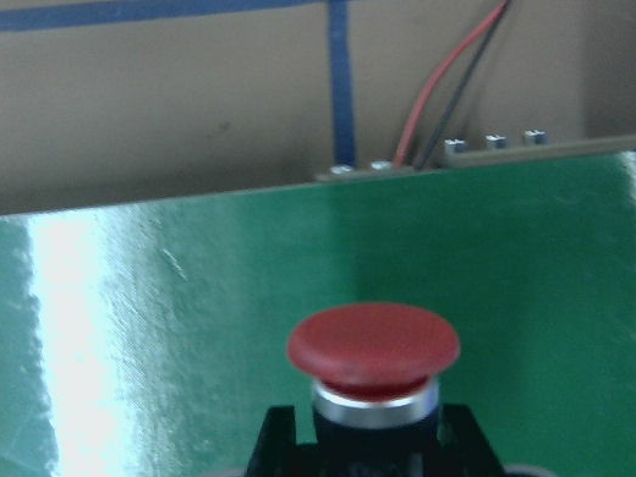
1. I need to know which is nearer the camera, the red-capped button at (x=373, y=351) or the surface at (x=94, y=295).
The red-capped button at (x=373, y=351)
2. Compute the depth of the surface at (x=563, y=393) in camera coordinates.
Approx. 0.214 metres
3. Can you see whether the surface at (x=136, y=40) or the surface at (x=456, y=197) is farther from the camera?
The surface at (x=136, y=40)
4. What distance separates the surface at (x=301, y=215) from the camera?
Approx. 0.213 metres
